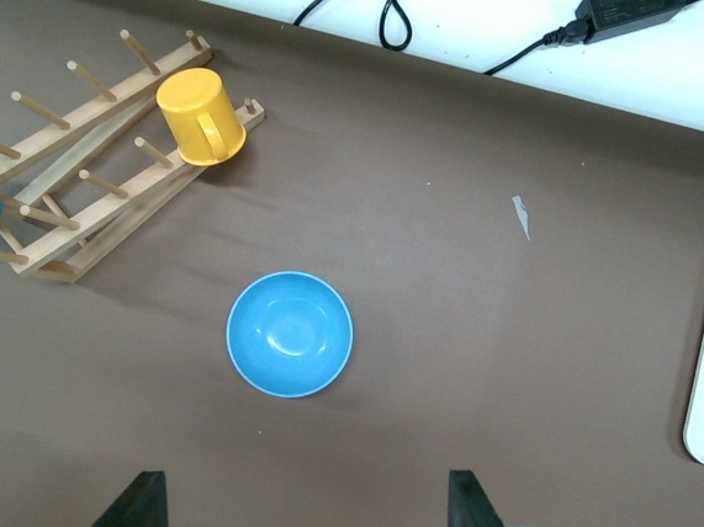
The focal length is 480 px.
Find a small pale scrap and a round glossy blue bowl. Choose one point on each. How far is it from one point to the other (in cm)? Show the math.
Small pale scrap: at (522, 216), depth: about 55.9 cm
Round glossy blue bowl: at (289, 334), depth: about 54.7 cm
Offset in the image plane: about 30.5 cm
Depth offset = 55.9 - 54.7 = 1.2 cm
Total distance = sqrt(offset in the image plane^2 + depth offset^2) = sqrt(30.5^2 + 1.2^2) = 30.5 cm
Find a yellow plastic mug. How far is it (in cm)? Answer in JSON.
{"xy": [200, 117], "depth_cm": 45.2}
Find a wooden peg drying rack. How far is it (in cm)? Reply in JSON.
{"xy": [91, 218], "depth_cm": 48.8}
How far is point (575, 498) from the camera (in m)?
0.55
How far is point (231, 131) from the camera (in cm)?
48.5
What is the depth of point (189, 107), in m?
0.45
